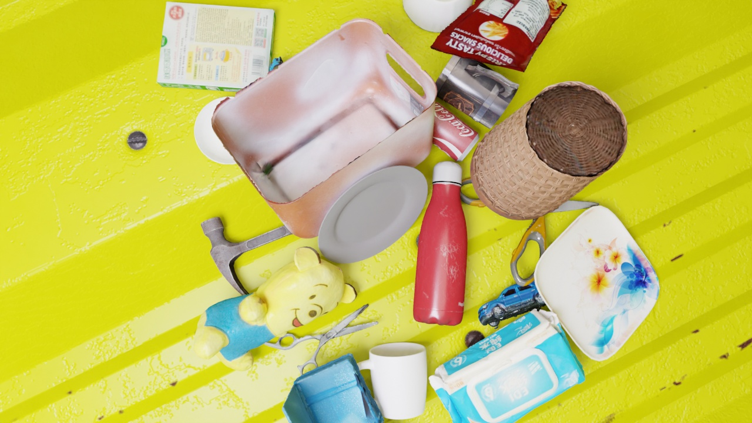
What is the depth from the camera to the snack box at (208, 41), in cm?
83.6
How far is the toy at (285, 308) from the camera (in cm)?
74.4
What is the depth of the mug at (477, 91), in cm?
79.9
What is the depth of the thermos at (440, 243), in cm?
79.3
